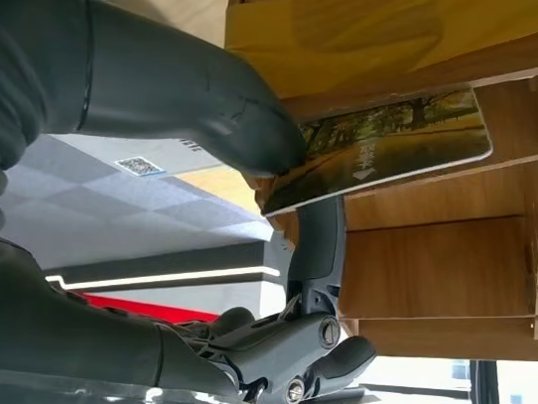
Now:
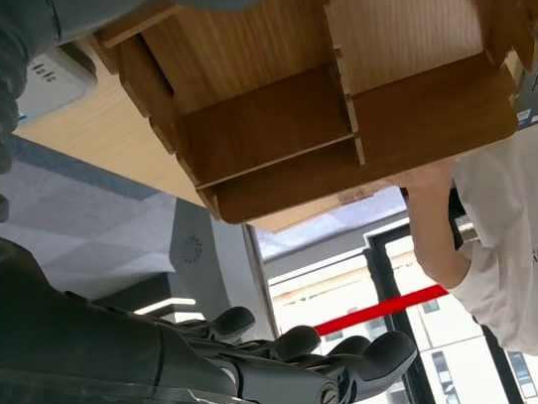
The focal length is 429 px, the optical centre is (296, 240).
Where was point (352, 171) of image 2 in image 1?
[523, 339]
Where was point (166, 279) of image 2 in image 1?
[262, 247]
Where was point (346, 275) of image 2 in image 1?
hidden
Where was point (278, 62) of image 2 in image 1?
[465, 204]
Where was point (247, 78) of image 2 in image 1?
[421, 212]
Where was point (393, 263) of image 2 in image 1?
hidden
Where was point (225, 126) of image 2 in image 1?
[382, 257]
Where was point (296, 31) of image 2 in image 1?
[500, 184]
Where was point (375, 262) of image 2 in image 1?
hidden
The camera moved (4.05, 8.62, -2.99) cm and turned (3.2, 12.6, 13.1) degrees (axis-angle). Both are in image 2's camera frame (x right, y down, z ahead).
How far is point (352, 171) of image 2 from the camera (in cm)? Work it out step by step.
Same point in image 1: (523, 339)
Lens distortion: small
Without the rotation = (523, 339) rotated by (-3.2, -12.6, -13.1) degrees = (433, 315)
Shift in y = 315 - 171 = 144 px
Pixels from centre = 315 - 240 = 75 px
Depth = (focal length * move down - pixels from centre * move ahead) / shift = (429 * 8.62 - 75 * (-2.99)) / 144 = (3697.98 - (-224.25)) / 144 = 3922.23 / 144 = 27.2 cm
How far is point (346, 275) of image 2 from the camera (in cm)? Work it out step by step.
Same point in image 1: hidden, so can't triangulate
Estimated depth ≈ 419.8 cm
